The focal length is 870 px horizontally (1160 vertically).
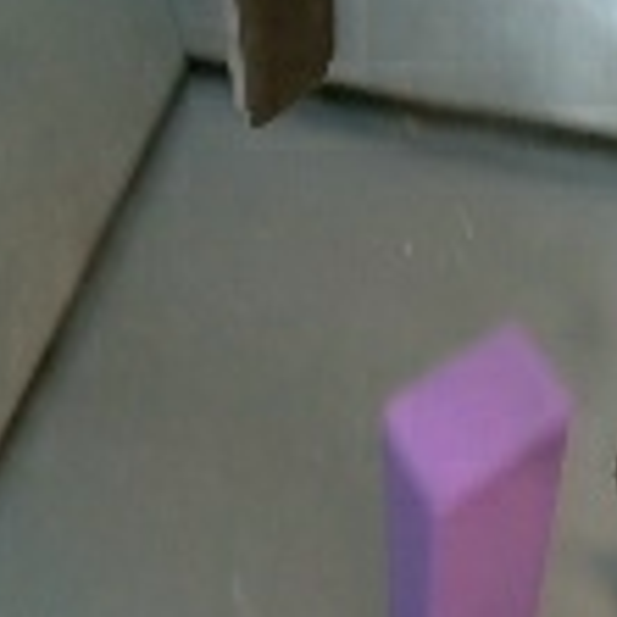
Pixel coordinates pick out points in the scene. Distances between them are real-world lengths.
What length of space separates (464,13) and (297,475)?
0.533 ft

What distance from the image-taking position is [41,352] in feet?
1.02

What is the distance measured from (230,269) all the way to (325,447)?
0.07 metres

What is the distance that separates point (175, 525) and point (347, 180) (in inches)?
5.17

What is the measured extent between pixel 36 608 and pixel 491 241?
0.18 metres

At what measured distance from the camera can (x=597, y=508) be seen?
26.3 centimetres

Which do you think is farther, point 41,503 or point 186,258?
point 186,258

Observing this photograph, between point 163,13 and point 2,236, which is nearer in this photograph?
point 2,236

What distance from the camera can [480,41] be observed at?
13.94 inches

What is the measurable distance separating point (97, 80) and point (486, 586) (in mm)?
238

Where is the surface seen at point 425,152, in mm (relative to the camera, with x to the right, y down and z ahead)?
(48, -47, 358)

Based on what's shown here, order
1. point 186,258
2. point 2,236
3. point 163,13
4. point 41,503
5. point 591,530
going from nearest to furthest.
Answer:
point 591,530 < point 41,503 < point 2,236 < point 186,258 < point 163,13

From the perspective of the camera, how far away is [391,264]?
1.073 ft

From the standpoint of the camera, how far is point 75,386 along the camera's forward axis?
310mm

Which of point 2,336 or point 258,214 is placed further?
point 258,214

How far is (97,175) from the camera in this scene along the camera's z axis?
344 mm

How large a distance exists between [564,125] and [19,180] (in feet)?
0.68

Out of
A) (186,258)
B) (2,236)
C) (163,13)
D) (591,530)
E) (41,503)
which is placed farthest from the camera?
(163,13)

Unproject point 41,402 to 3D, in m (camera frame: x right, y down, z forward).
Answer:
(-0.091, 0.025, 0.308)

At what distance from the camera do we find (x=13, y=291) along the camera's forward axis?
309 mm

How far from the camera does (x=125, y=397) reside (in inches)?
12.04

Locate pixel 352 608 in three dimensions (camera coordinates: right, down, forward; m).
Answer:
(0.013, 0.067, 0.254)

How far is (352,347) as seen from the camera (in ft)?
1.01
